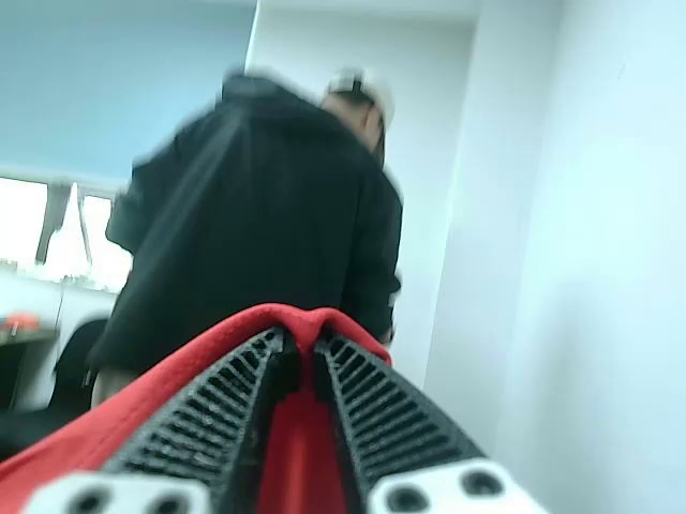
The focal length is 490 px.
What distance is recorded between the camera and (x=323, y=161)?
0.838 m

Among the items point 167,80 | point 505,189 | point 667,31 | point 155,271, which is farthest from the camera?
point 167,80

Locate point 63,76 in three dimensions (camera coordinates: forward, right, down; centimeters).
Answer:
(209.5, -117.0, -74.5)

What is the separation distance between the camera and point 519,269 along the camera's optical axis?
4.731ft

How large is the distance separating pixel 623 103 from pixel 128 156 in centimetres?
176.2

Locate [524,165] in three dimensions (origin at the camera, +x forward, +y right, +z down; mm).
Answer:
(1481, 570, -257)

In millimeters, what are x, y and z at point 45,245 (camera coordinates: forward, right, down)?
(2062, -1227, -18)

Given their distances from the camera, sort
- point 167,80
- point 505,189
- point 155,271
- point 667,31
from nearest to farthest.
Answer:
1. point 155,271
2. point 667,31
3. point 505,189
4. point 167,80

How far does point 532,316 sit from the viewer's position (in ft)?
4.347

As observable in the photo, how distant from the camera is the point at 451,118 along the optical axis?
1.636 metres

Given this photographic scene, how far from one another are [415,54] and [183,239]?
4.137 ft

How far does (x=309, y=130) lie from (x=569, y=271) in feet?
2.432

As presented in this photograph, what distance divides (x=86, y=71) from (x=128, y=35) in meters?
0.235

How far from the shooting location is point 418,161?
1644mm

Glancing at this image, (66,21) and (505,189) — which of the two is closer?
(505,189)

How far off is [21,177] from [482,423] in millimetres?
2059

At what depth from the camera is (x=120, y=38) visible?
2.060 meters

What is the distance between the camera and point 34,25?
2.141 m

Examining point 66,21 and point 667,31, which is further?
point 66,21

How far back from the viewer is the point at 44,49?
6.963 ft

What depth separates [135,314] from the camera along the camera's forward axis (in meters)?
0.696

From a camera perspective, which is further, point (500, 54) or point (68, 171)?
point (68, 171)

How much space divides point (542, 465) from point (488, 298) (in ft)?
1.590
